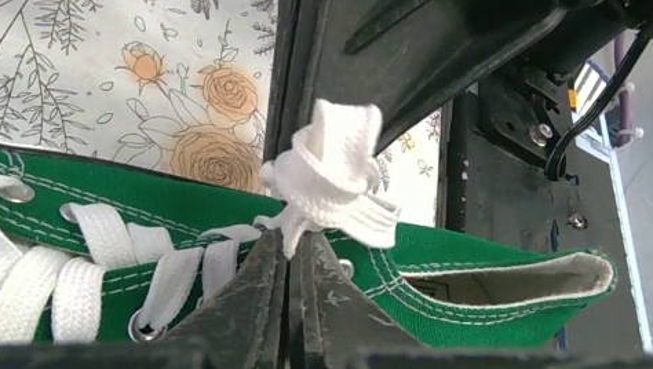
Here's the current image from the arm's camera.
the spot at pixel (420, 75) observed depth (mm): 143
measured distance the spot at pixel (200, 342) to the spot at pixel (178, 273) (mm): 70
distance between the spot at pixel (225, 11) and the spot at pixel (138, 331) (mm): 185
